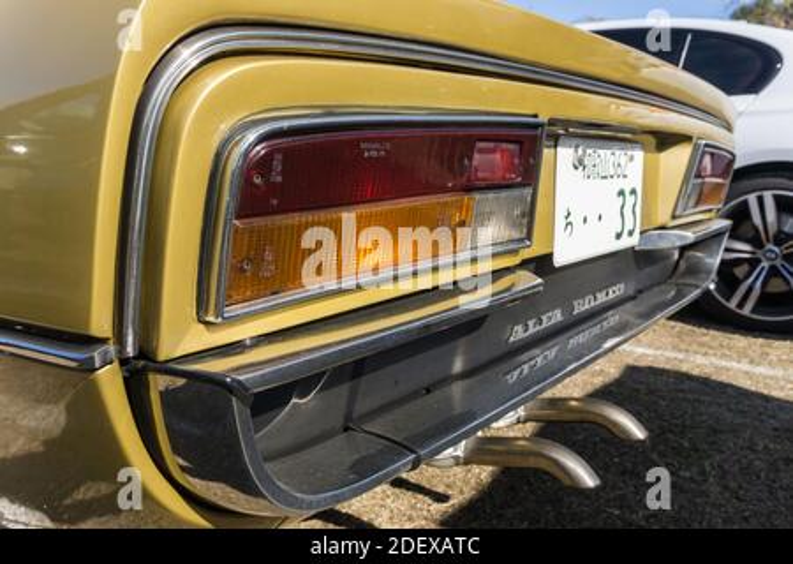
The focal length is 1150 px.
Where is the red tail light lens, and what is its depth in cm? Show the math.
Pixel: (383, 168)
Opposite edges: (245, 182), (534, 154)
Apparent size = √((534 - 245)² + (182 - 154)²) = 290 px
Real size ≈ 28.8 cm
Distance from the camera = focal length × real size / apparent size = 1150 × 28.8 / 290 = 114.2 cm
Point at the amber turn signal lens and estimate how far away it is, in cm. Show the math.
Pixel: (367, 244)
Opposite edges: (229, 268), (529, 208)
Apparent size = √((529 - 229)² + (268 - 208)²) = 306 px
Real size ≈ 30.6 cm
Distance from the camera = focal length × real size / apparent size = 1150 × 30.6 / 306 = 115.0 cm
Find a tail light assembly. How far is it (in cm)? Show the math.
Pixel: (360, 203)
Opposite edges: (205, 242), (540, 161)
Apparent size = √((540 - 205)² + (242 - 161)²) = 345 px
Real size ≈ 33.9 cm
Distance from the camera = focal length × real size / apparent size = 1150 × 33.9 / 345 = 113.0 cm
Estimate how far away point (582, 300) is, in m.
1.738
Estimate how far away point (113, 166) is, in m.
0.985
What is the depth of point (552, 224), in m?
1.466
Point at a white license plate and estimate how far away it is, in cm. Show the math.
Pixel: (596, 198)
Opposite edges: (585, 259), (608, 141)
Apparent size = √((608 - 585)² + (259 - 141)²) = 120 px
Real size ≈ 16.3 cm
Distance from the camera = focal length × real size / apparent size = 1150 × 16.3 / 120 = 156.2 cm
